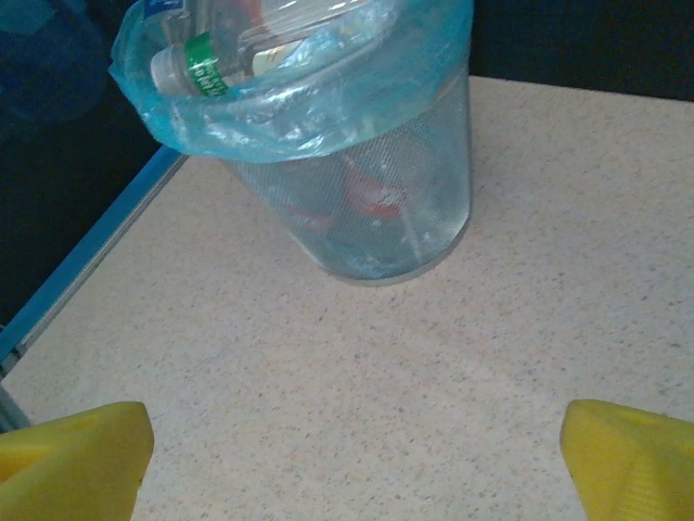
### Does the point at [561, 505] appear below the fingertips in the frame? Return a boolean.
True.

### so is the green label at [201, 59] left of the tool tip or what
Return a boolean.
True

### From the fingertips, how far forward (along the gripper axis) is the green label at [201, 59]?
0.225 m.

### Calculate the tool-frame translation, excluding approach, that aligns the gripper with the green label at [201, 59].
Left by 0.095 m and up by 0.071 m.

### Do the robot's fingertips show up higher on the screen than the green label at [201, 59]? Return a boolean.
False.

